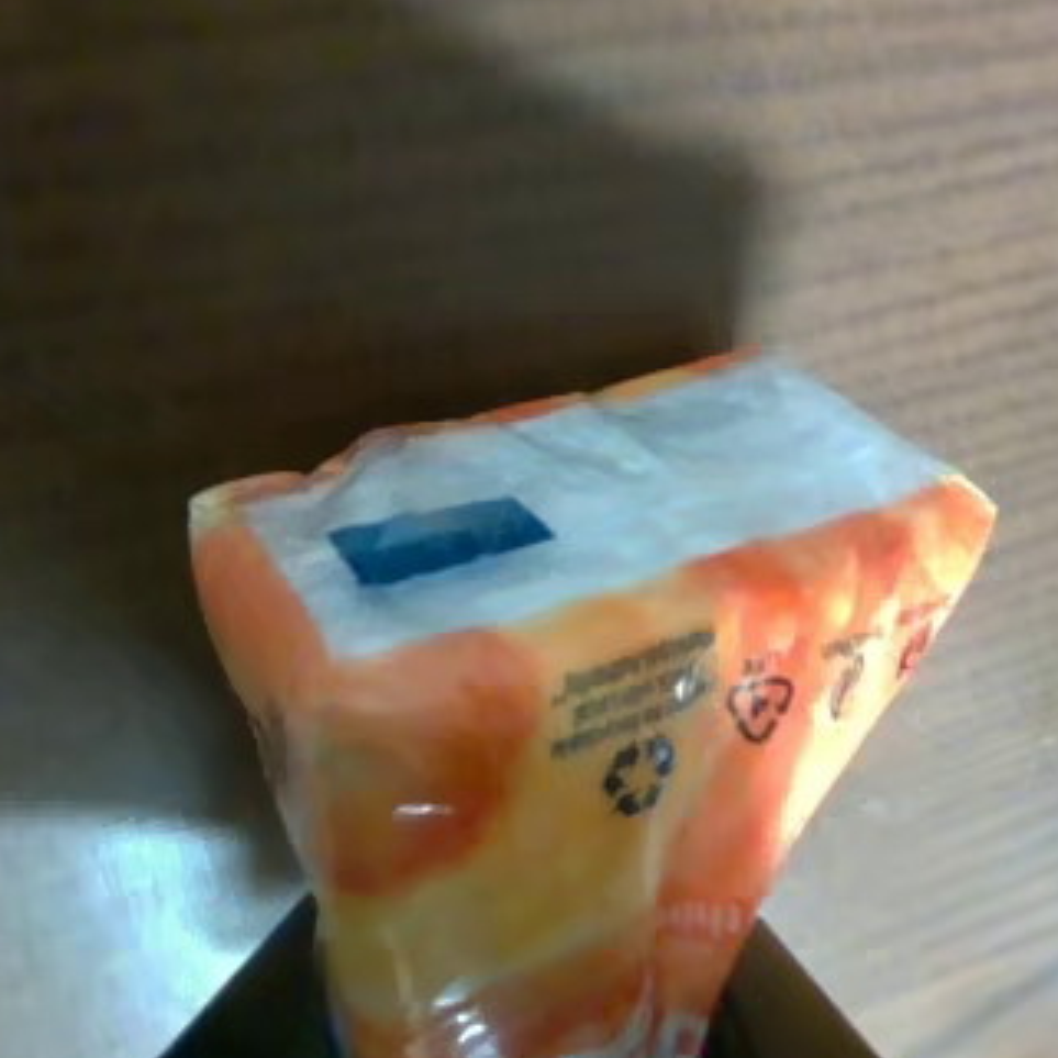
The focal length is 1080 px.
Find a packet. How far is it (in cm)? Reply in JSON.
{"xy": [575, 617], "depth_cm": 6.2}
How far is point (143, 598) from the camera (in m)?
0.08
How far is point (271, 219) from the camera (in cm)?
7.1
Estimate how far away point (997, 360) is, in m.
0.10
